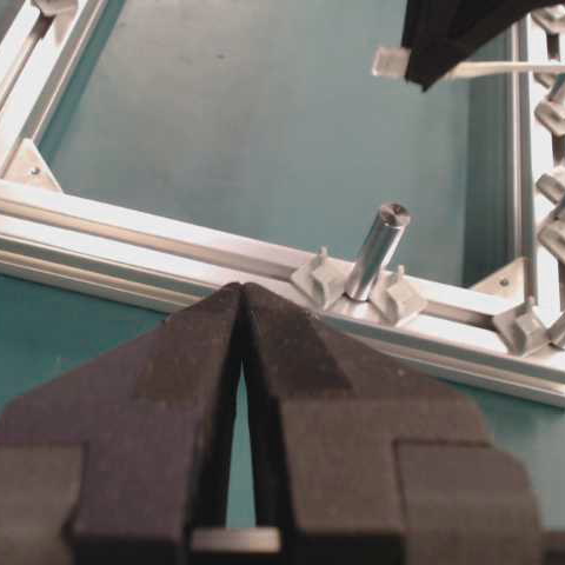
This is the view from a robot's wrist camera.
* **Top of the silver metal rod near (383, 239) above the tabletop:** 81 mm
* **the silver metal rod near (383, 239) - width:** 12 mm
